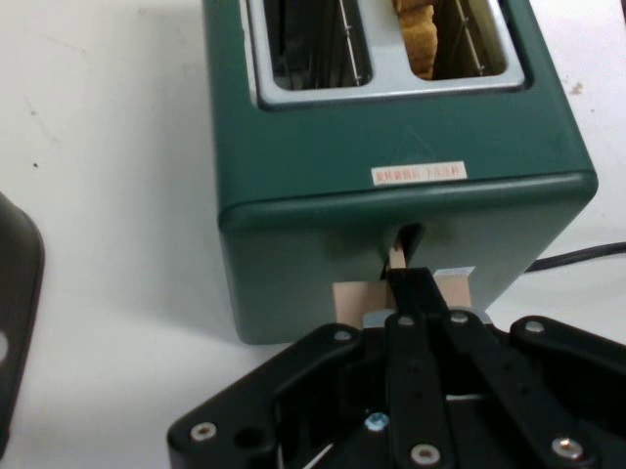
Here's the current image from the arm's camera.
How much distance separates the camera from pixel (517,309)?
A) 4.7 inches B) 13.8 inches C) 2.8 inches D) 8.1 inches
B) 13.8 inches
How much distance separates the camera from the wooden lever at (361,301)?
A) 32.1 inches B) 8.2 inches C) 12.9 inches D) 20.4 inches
B) 8.2 inches
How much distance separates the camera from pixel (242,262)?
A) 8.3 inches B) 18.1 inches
A) 8.3 inches
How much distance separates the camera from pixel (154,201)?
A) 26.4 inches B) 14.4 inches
B) 14.4 inches
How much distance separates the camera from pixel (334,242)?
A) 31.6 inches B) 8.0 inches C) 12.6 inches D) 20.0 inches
B) 8.0 inches
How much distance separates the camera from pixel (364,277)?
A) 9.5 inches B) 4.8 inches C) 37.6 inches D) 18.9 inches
A) 9.5 inches
